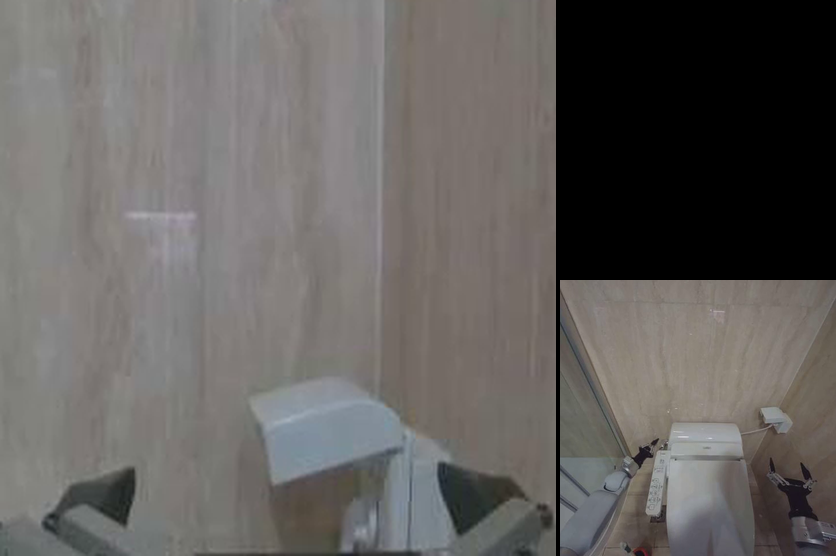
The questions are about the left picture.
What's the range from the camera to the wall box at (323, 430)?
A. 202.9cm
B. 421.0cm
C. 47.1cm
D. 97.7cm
C
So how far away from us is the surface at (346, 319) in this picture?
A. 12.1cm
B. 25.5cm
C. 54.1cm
C
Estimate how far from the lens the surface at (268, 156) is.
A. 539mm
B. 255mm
A
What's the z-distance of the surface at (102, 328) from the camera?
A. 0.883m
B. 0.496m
B
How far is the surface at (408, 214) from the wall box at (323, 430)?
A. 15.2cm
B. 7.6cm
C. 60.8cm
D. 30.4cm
A
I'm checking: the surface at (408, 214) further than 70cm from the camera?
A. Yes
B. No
B
